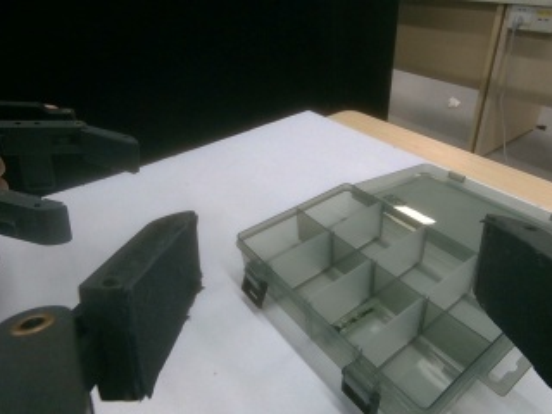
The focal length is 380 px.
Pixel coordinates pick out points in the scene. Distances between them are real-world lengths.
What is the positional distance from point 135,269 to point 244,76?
2.068 ft

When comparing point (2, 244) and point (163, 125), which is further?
point (163, 125)

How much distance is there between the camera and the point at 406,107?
2.420 meters

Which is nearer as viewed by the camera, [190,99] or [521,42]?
[190,99]

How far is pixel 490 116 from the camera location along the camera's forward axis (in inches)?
64.87

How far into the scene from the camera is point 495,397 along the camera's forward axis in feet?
0.738

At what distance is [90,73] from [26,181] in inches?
11.95

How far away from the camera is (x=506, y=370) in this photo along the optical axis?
7.91 inches

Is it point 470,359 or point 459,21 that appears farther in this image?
point 459,21

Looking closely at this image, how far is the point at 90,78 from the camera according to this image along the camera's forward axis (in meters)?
0.513

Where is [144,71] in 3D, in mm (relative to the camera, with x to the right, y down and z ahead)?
(-187, -194, 549)

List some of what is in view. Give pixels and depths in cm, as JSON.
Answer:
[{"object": "box", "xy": [387, 276], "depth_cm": 26.8}]

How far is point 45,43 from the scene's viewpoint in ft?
1.581

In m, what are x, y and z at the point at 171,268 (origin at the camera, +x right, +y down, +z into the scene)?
(-0.021, 0.013, 0.079)

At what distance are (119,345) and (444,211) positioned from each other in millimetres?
375

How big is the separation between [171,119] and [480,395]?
52.7cm

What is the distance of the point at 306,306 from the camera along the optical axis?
0.251 metres

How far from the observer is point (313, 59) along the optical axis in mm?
748
